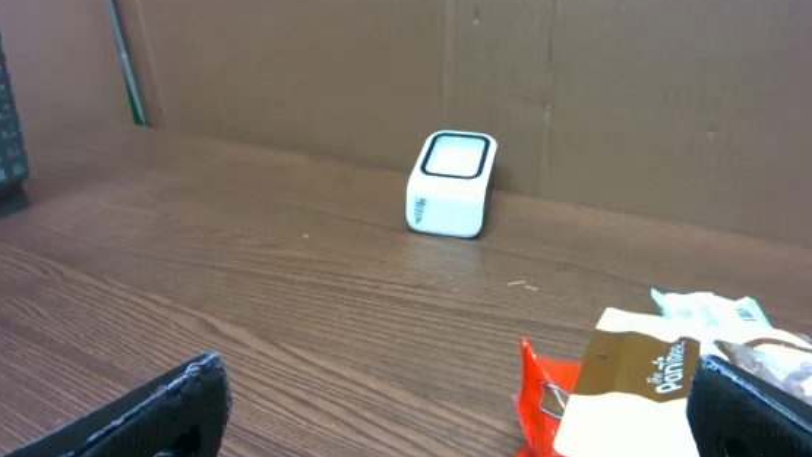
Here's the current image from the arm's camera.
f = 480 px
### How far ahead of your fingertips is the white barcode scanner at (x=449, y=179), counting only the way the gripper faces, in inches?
16.7 in

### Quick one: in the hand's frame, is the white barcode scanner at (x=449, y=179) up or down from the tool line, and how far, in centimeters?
Down: 12.3 cm

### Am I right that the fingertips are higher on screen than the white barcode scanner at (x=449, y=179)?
No

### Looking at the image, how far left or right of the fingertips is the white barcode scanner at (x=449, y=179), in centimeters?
Left: 1.1 cm

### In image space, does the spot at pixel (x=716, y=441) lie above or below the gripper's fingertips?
Below

